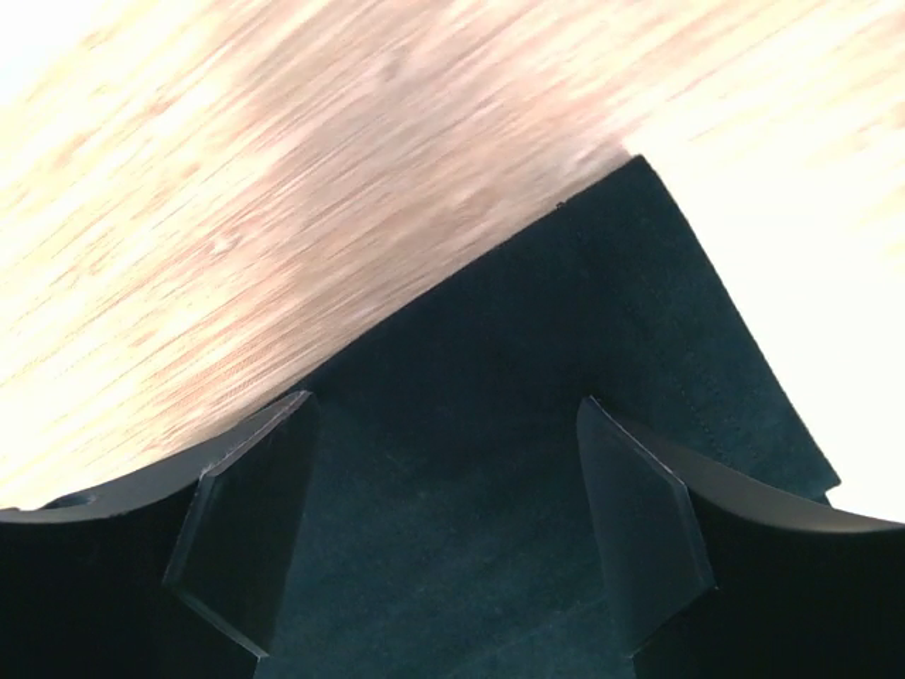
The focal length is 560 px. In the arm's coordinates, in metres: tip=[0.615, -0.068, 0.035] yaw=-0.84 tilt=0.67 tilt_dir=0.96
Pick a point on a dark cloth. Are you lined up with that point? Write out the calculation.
Dark cloth: at (447, 562)
Where the gripper would land if it went straight down: (450, 394)
Offset right in the image ≈ -0.002 m
Offset up in the image ≈ -0.057 m
Image right, in the arm's axes = (cos(yaw), sin(yaw)) = (cos(-0.84), sin(-0.84)) = (0.667, -0.745)
Image up, in the arm's axes = (-sin(yaw), cos(yaw)) = (0.745, 0.667)
Move = offset right × image right + offset up × image up = -0.002 × (0.667, -0.745) + (-0.057) × (0.745, 0.667) = (-0.044, -0.037) m
New position = tip + move = (0.615, -0.068) + (-0.044, -0.037) = (0.571, -0.105) m
Length of the move = √((-0.044)² + (-0.037)²) = 0.057 m
Lined up (within 0.02 m)? 0.057 ≥ 0.02, so no
